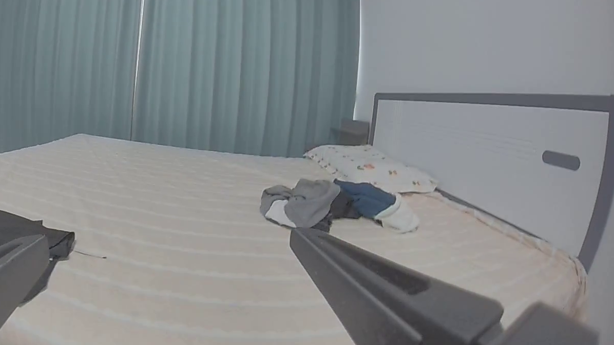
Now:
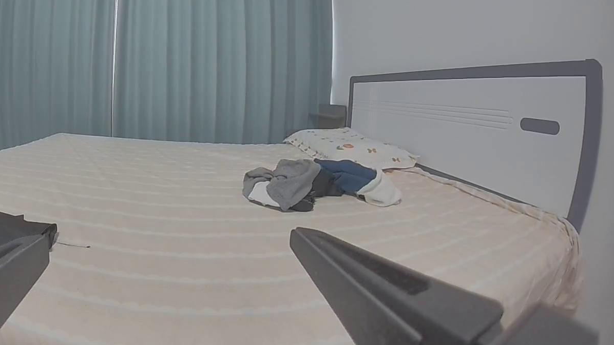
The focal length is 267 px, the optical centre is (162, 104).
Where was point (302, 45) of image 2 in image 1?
[327, 57]
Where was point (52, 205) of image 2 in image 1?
[71, 212]
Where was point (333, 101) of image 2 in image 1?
[356, 117]
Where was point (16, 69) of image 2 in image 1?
[40, 68]
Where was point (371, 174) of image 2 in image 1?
[390, 199]
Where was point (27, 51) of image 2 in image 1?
[52, 50]
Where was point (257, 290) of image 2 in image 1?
[267, 314]
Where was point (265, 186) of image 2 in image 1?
[283, 205]
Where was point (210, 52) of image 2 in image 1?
[234, 60]
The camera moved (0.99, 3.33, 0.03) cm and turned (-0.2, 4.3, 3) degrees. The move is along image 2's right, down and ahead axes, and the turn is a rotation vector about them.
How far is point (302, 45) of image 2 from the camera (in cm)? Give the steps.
In image 1: (327, 57)
Lens distortion: too large to triangulate
Depth by eye: about 187.6 cm
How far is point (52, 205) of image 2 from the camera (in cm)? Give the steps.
In image 1: (71, 212)
Lens distortion: too large to triangulate
Depth by eye: about 66.5 cm
